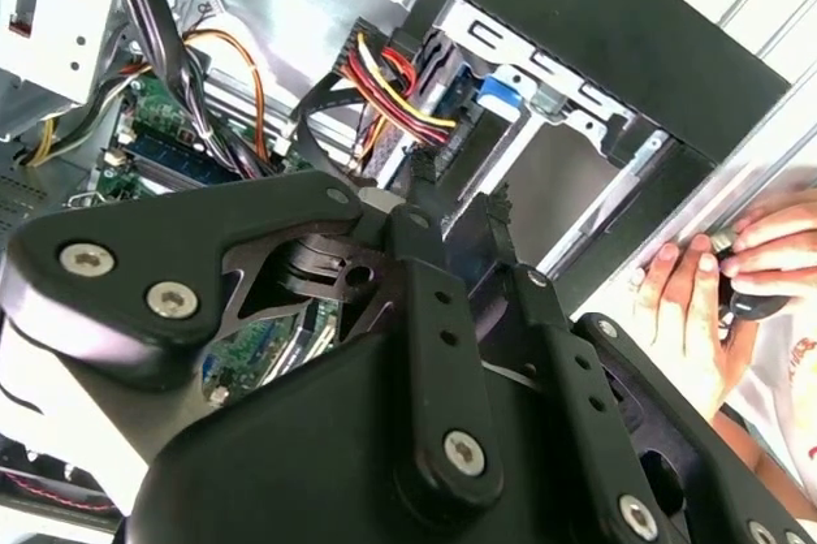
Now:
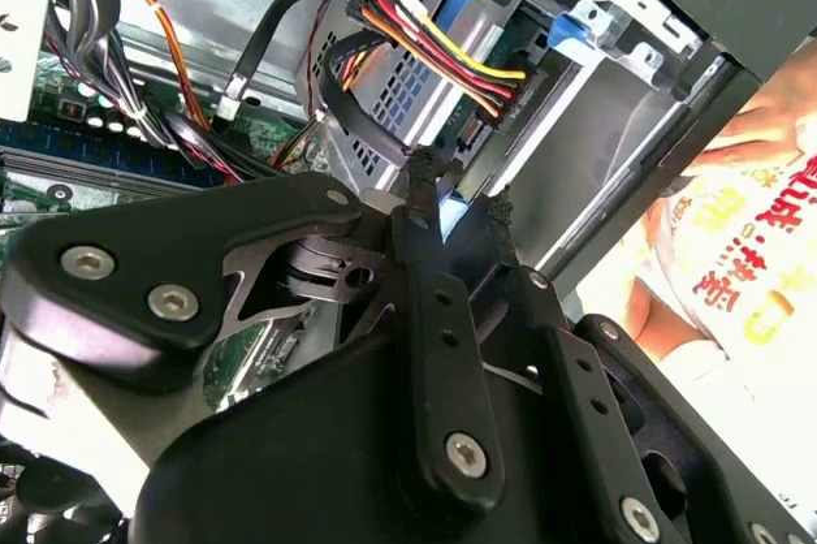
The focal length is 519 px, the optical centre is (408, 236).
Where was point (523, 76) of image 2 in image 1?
[454, 124]
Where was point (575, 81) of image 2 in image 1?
[519, 138]
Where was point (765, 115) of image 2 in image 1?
out of view
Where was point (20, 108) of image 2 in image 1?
[82, 94]
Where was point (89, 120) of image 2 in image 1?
[194, 145]
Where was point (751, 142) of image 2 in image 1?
out of view
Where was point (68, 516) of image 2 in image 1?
hidden
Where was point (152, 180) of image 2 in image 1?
hidden
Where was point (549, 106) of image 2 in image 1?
[497, 160]
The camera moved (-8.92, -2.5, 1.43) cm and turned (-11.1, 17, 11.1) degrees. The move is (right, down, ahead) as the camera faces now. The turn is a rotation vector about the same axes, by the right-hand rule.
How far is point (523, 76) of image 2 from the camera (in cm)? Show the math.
Match in image 1: (454, 124)
Lens distortion: small
With the camera's turn undone = (454, 124) rotated by (11.1, -17, -11.1) degrees = (261, 16)
Shift in x = 261 − 523 = -262 px
Pixels from centre = 261 − 408 = -147 px
Depth = (focal length × move right − pixels from centre × move ahead) / shift = (519 × (-8.92) − (-147) × 1.43) / (-262) = (-4629.48 − (-210.21)) / (-262) = -4419.27 / (-262) = 16.9 cm
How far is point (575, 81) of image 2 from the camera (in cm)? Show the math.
Match in image 1: (519, 138)
Lens distortion: small
With the camera's turn undone = (519, 138) rotated by (11.1, -17, -11.1) degrees = (334, 25)
Shift in x = 334 − 575 = -241 px
Pixels from centre = 334 − 408 = -74 px
Depth = (focal length × move right − pixels from centre × move ahead) / shift = (519 × (-8.92) − (-74) × 1.43) / (-241) = (-4629.48 − (-105.82)) / (-241) = -4523.66 / (-241) = 18.8 cm
